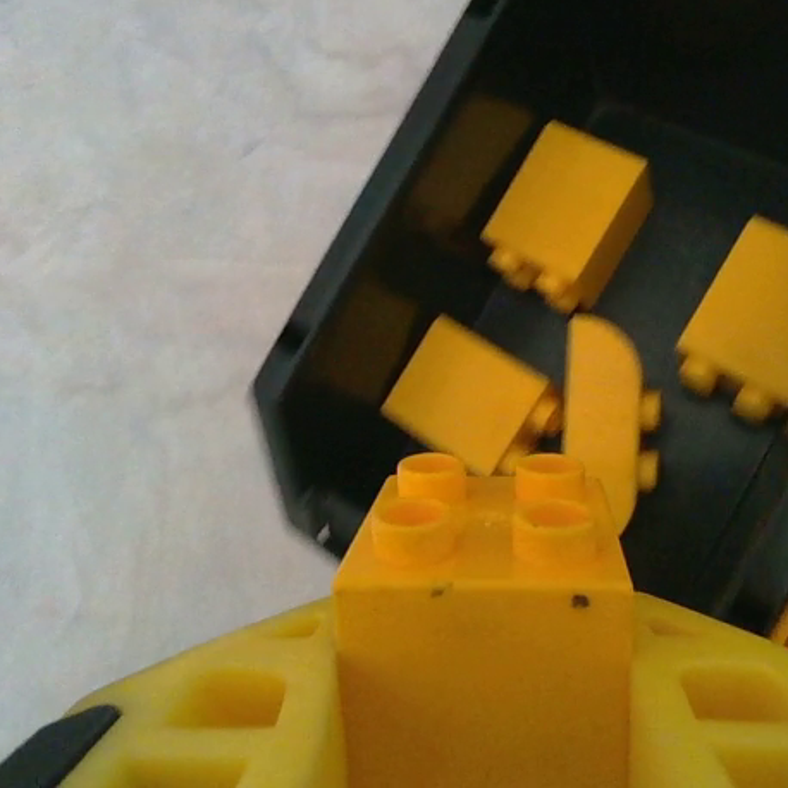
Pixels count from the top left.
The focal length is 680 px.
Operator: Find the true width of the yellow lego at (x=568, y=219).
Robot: About 4 centimetres.
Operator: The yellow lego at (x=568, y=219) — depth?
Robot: About 19 centimetres.
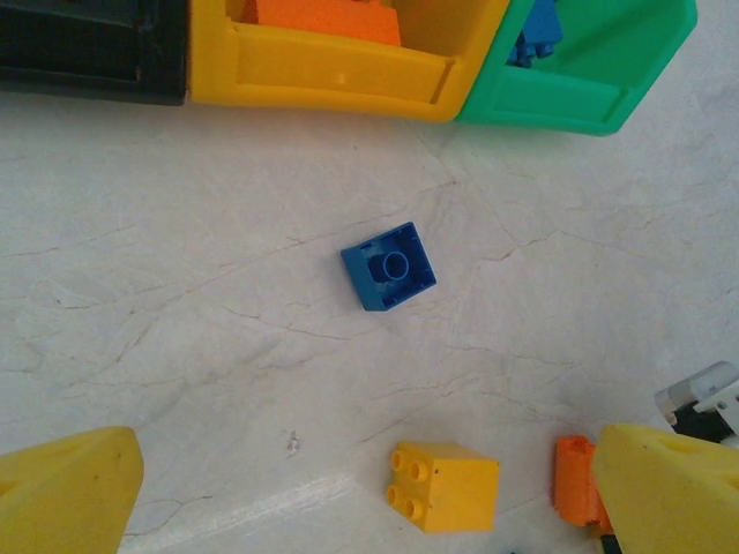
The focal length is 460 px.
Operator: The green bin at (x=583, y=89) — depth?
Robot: About 24 centimetres.
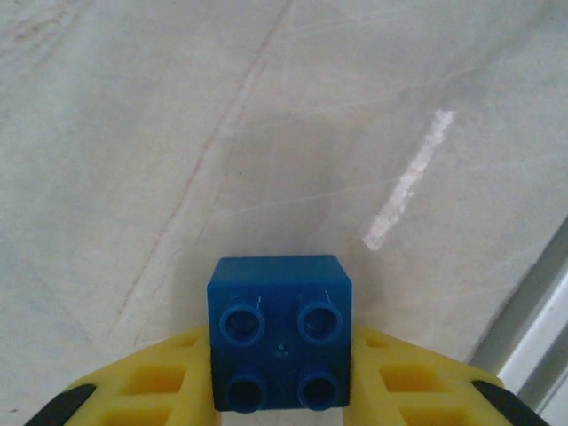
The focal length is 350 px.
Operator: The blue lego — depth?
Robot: About 8 centimetres.
